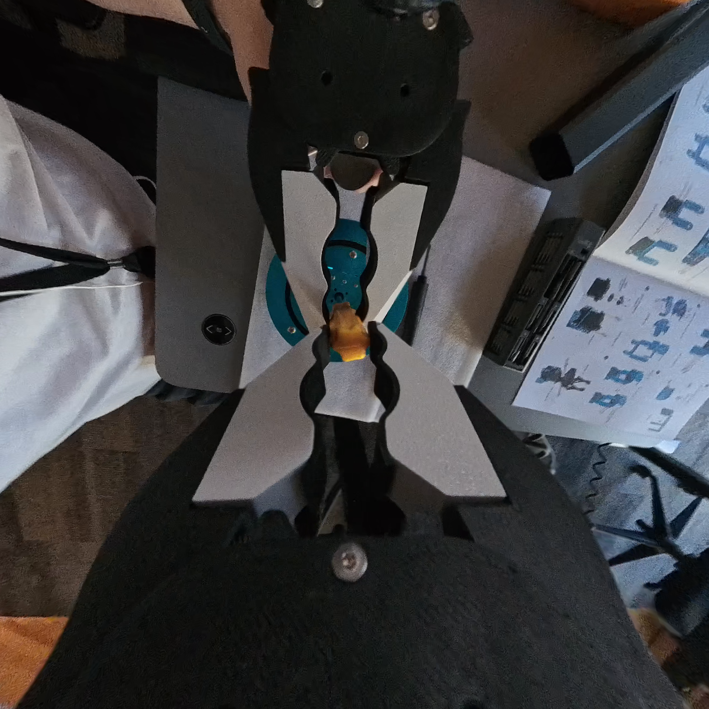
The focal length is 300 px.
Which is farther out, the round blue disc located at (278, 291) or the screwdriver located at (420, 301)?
the screwdriver
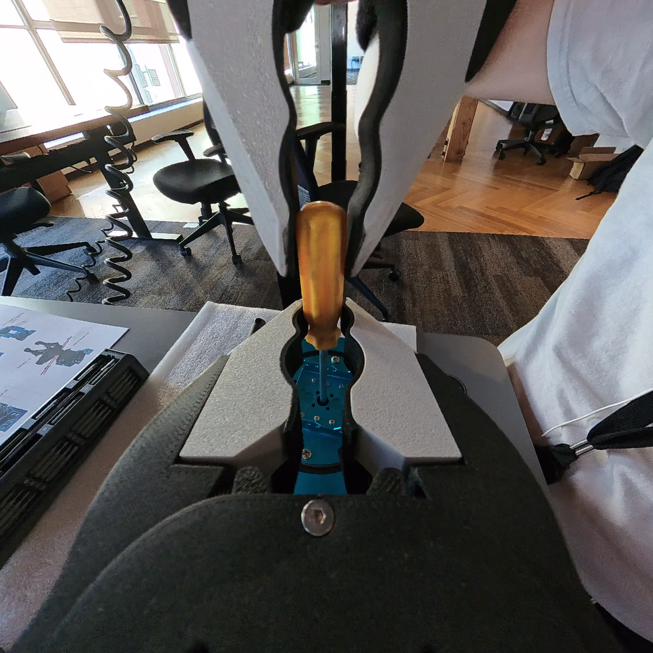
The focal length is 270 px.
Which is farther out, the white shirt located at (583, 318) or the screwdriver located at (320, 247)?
the white shirt
